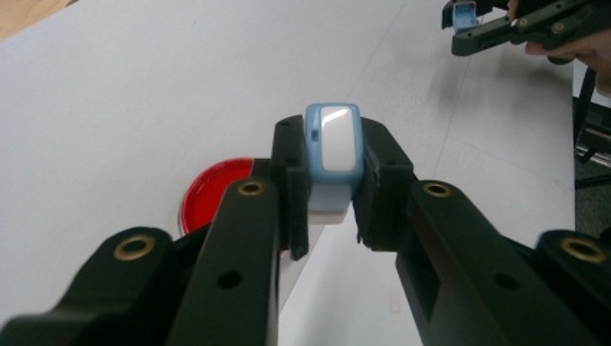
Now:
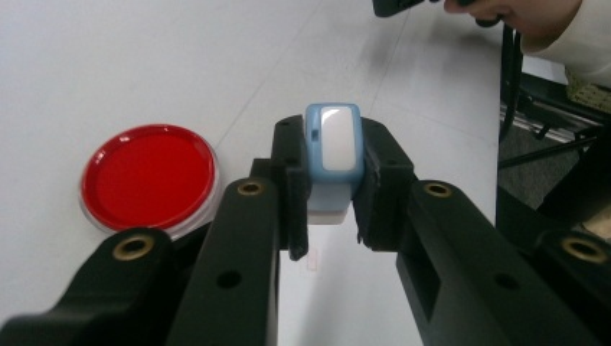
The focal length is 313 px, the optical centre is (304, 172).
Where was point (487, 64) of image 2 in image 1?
[558, 102]
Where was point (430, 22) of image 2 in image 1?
[497, 56]
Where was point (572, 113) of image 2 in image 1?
out of view
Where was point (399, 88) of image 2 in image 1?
[470, 126]
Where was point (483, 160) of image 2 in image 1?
[559, 206]
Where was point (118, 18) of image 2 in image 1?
[199, 45]
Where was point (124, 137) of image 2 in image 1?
[219, 168]
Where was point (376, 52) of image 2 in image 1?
[445, 87]
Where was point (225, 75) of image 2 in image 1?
[301, 106]
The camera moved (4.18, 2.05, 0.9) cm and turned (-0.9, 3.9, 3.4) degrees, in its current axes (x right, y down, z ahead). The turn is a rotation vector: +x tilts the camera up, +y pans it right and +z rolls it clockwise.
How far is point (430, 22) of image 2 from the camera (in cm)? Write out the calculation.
Match in image 1: (497, 56)
Lens distortion: small
With the camera's turn undone = (497, 56) rotated by (0.9, -3.9, -3.4) degrees = (463, 45)
Shift in x = 463 − 430 = 33 px
Pixels from centre = 463 − 304 = 159 px
Depth = (focal length × move right − pixels from centre × move ahead) / shift = (313 × 4.18 − 159 × 0.9) / 33 = (1308.34 − 143.1) / 33 = 1165.24 / 33 = 35.3 cm
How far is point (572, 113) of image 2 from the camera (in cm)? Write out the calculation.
Match in image 1: out of view, so can't triangulate
Depth ≈ 67.0 cm
